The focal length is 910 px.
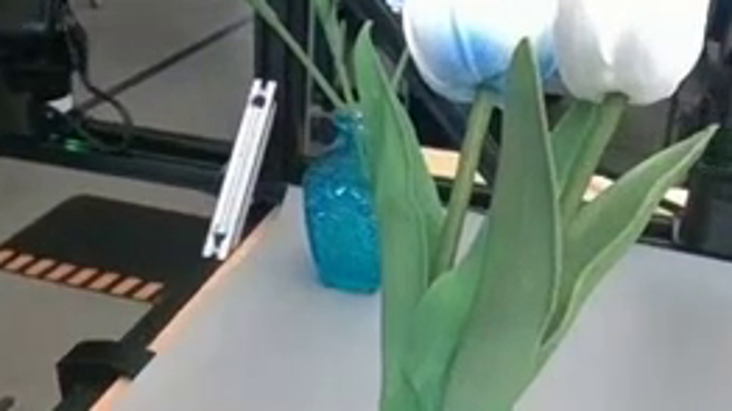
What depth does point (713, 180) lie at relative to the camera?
0.685 meters

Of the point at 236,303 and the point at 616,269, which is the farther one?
the point at 616,269

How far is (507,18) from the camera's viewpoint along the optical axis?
0.189 meters

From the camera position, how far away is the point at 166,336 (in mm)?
580

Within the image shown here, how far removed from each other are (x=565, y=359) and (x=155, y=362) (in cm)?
26.5

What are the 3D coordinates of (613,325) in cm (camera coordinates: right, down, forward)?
(17.2, 8.5, 62.7)

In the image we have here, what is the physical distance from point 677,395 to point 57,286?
1895mm

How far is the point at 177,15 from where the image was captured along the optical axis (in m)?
3.743

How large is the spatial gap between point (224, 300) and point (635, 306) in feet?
0.975

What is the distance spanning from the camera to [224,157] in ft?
2.695

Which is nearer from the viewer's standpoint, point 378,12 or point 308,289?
point 308,289

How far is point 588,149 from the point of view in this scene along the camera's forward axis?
18.2cm

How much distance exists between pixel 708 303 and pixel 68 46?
56.9cm

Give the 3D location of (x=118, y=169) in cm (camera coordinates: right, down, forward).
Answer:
(-23.1, -3.2, 84.2)

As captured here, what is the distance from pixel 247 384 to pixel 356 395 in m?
0.067

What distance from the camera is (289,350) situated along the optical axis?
57.5 centimetres

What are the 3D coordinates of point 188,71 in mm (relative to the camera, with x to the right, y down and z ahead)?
(-706, -520, 3638)

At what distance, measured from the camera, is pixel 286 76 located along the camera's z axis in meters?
0.740

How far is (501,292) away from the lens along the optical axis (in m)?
0.172

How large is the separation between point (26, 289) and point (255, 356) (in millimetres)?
1777
